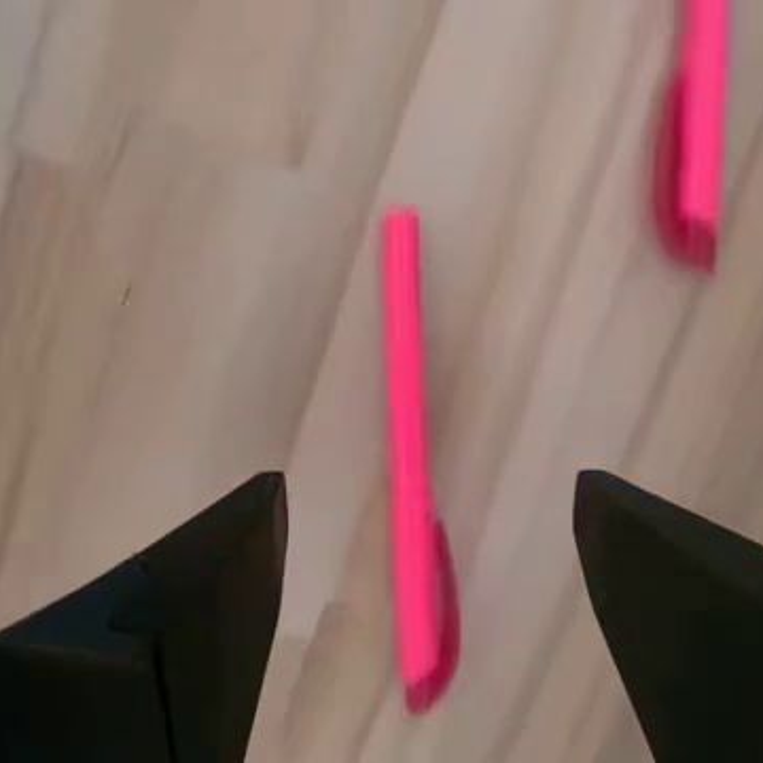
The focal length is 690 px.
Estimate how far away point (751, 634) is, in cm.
6.5
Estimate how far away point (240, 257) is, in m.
0.18
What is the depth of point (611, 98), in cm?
18.5
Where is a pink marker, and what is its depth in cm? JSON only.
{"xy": [422, 564], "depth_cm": 18.5}
